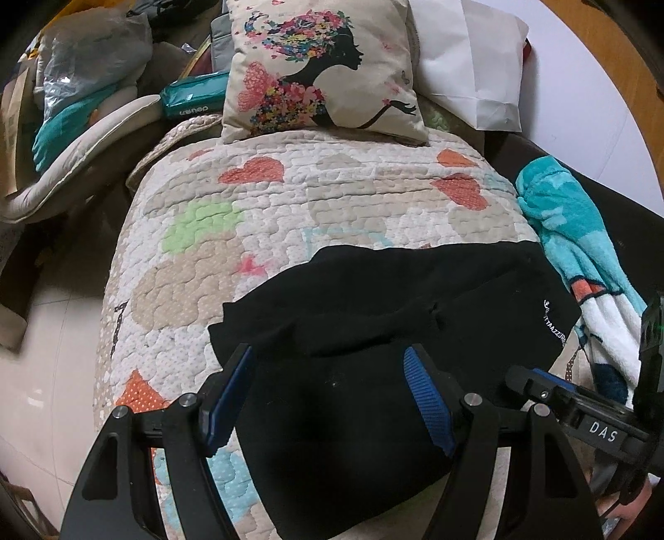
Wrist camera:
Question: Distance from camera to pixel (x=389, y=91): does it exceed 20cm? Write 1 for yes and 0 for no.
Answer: 1

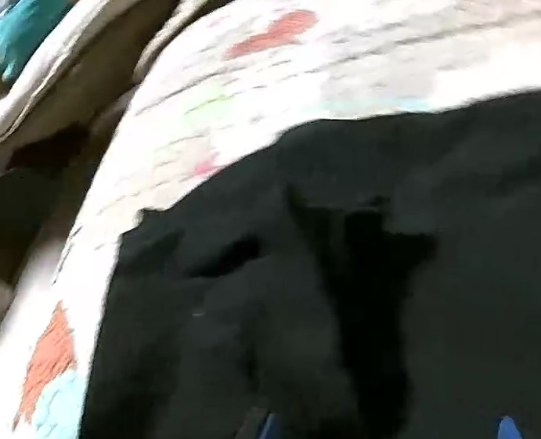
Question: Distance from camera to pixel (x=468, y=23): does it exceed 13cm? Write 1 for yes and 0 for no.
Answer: 1

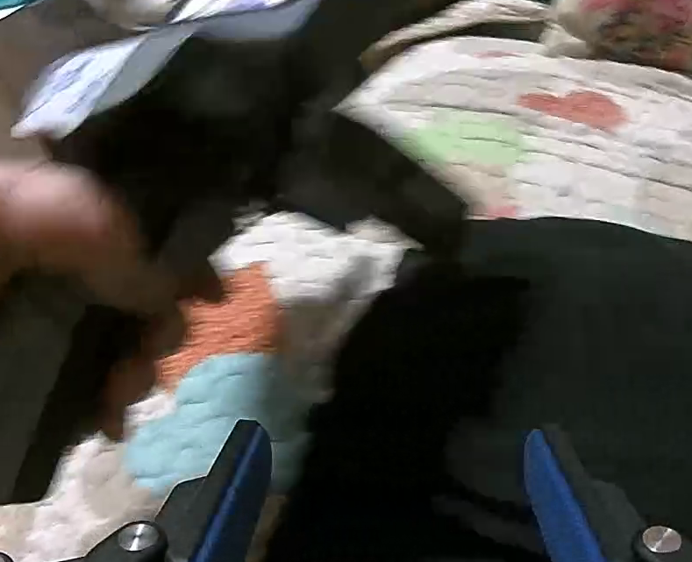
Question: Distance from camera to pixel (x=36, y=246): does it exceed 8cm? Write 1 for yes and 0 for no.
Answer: 1

